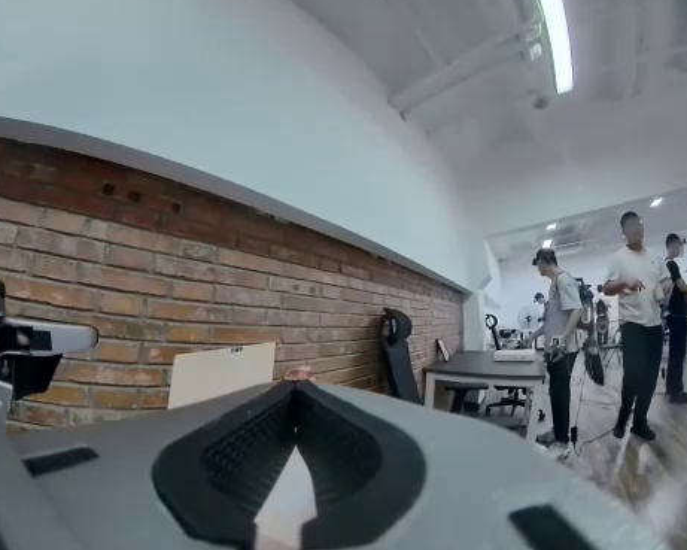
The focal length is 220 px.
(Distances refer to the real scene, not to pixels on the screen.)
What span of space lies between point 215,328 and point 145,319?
0.193m

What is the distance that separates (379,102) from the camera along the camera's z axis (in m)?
1.445

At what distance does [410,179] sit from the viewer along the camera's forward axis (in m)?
1.529

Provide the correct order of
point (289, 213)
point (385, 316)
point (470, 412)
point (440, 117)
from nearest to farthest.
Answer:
point (289, 213) < point (385, 316) < point (440, 117) < point (470, 412)

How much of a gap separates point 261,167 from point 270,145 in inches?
4.09

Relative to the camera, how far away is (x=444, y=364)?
1.704m

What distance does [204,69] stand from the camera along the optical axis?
0.460 m

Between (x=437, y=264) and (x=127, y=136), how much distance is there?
180.8 cm

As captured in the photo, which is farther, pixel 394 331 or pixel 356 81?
pixel 356 81

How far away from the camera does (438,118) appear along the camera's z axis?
208.3 centimetres

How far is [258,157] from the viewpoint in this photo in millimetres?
584

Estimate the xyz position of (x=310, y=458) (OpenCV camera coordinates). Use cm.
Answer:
(-1.2, 8.9, 9.1)

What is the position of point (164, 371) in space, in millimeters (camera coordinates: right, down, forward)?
(-441, 254, 430)

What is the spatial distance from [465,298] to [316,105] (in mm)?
2752

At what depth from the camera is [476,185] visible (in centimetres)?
282.6

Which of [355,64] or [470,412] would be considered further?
[470,412]

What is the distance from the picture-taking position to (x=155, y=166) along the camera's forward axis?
1.295 feet

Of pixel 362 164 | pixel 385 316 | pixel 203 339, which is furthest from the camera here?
pixel 385 316

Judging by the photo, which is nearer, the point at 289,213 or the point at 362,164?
the point at 289,213

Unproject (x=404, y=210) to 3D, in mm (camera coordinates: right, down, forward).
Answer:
(372, -380, 1330)

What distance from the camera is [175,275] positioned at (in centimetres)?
48.9

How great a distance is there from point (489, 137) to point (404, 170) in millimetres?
1917

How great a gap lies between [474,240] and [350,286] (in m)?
2.488
